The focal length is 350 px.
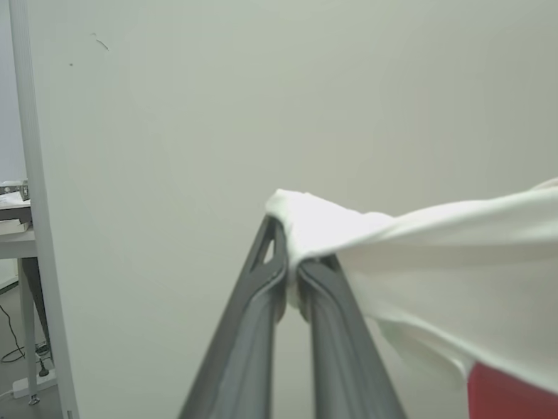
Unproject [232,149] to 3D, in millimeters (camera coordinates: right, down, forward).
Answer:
(-74, -97, 554)

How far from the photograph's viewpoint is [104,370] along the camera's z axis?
61.3 centimetres

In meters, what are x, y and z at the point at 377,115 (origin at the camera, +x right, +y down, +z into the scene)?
(0.156, -0.150, 0.548)

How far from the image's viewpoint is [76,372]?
0.614m

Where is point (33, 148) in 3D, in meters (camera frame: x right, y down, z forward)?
(-0.399, -0.100, 0.550)

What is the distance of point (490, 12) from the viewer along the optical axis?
0.525 meters

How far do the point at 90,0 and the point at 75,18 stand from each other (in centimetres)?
3.6

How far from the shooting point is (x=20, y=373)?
1542mm

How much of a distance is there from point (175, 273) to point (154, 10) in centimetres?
42.1

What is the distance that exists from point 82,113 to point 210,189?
238 mm

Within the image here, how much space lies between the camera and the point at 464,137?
0.554m

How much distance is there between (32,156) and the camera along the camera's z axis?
0.545m

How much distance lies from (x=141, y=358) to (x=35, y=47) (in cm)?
54.5

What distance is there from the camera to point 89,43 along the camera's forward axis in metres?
0.526

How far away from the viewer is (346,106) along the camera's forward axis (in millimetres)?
545

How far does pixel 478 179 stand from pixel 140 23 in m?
0.594

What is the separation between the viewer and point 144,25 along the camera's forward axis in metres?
0.523

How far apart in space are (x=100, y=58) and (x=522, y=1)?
67.3 cm
